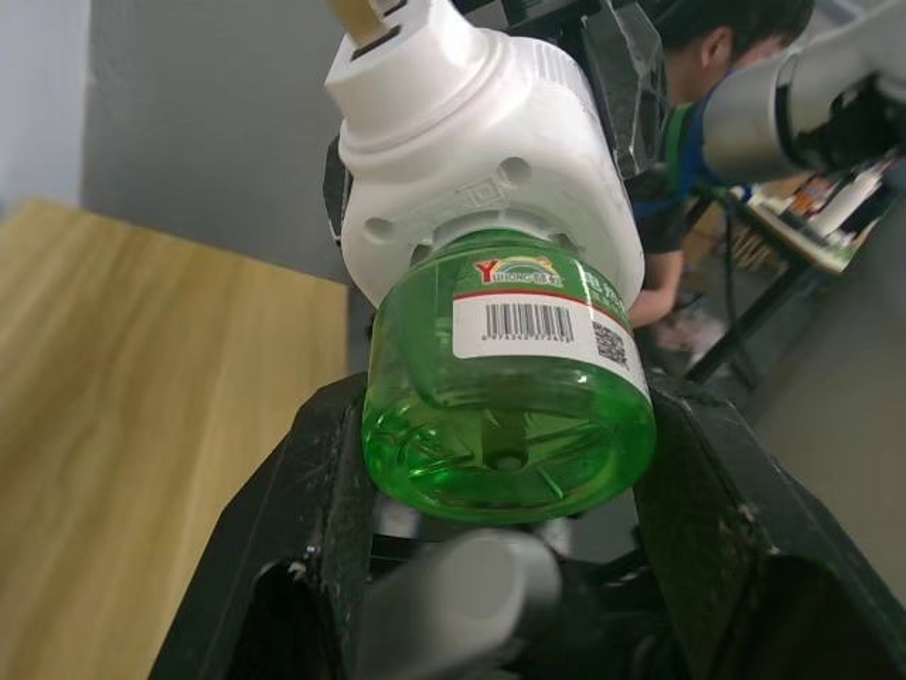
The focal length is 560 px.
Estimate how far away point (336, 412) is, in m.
0.076
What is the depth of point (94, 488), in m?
0.325
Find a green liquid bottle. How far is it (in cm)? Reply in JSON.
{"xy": [507, 404], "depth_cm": 6.7}
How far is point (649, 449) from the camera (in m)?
0.076
